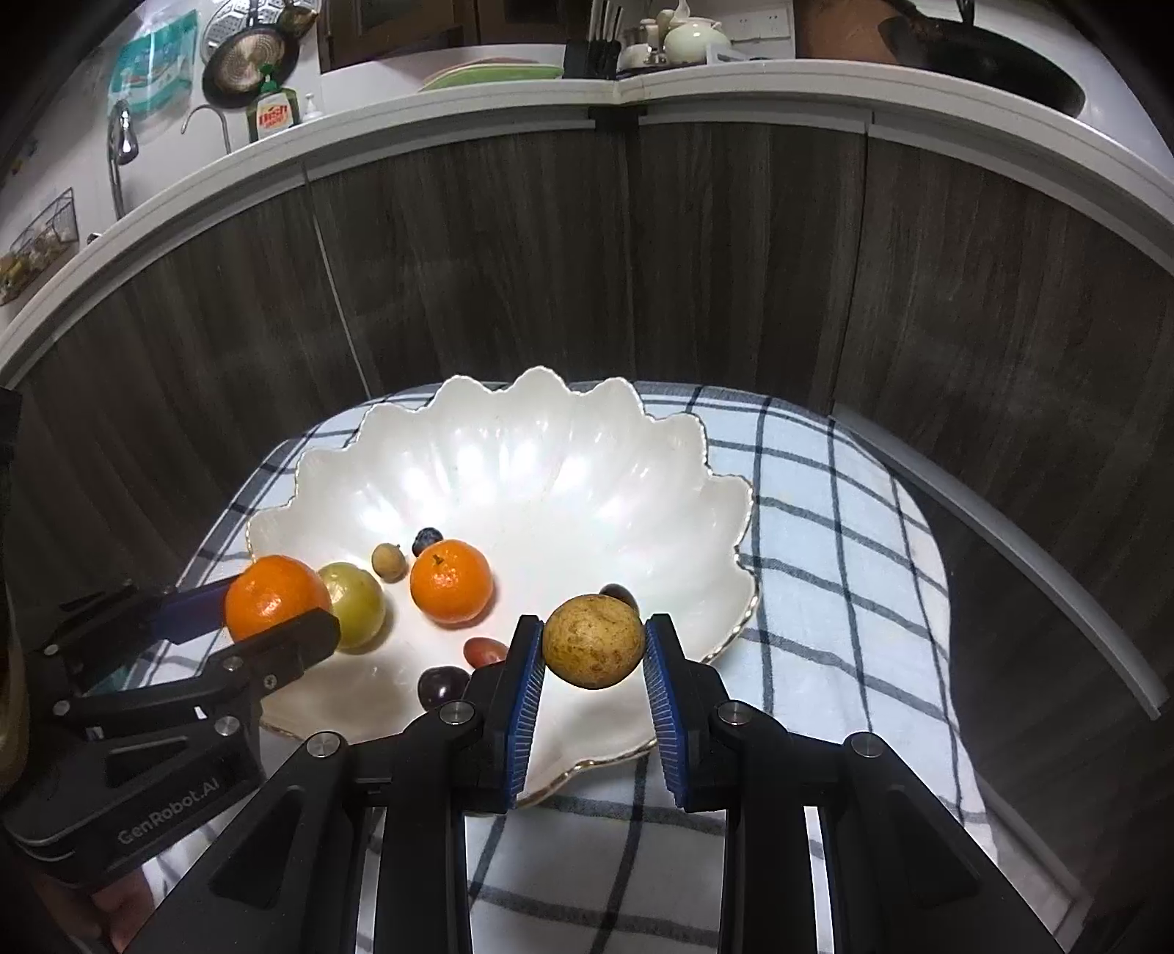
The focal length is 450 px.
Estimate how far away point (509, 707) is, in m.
0.081
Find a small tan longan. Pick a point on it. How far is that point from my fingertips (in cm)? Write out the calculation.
Where the fingertips would meet: at (597, 631), depth ≈ 12.9 cm
Small tan longan: at (596, 641), depth ≈ 10.6 cm
Forward = object depth − fingertip depth = 10.6 − 12.9 = -2.3 cm
Right of the fingertips ≈ 0.0 cm
Down from the fingertips ≈ -0.4 cm
Distance = √(forward² + right² + down²) = √((-2.3)² + 0.0² + (-0.4)²) = 2.3 cm
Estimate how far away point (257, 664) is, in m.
0.099
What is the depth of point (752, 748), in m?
0.065
